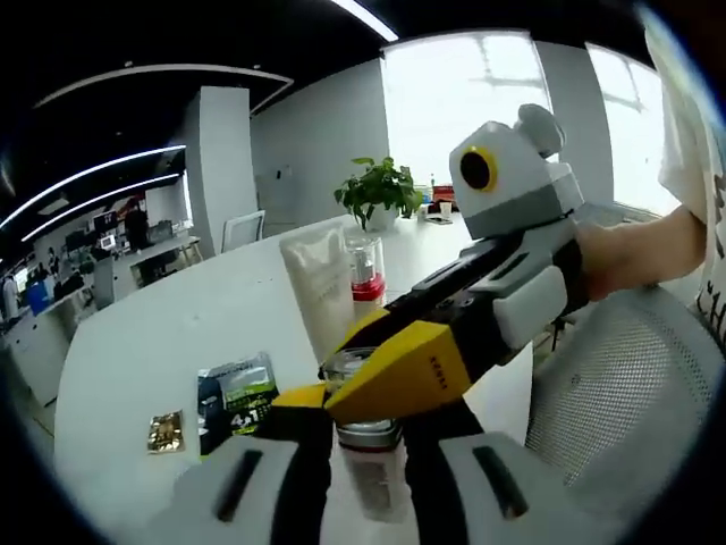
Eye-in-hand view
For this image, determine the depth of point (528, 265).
Close to 8 cm.
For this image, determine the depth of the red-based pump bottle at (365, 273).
Close to 21 cm.
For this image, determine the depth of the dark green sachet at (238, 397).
Close to 23 cm.
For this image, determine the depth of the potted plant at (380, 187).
Close to 94 cm.
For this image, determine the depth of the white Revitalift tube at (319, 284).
Close to 16 cm.
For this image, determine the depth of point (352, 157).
Close to 259 cm.
